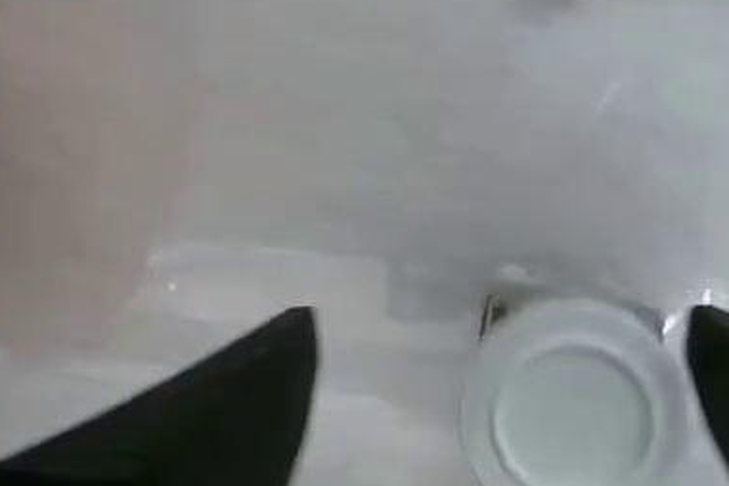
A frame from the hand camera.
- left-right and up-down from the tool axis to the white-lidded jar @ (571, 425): 16mm right; 27mm down.
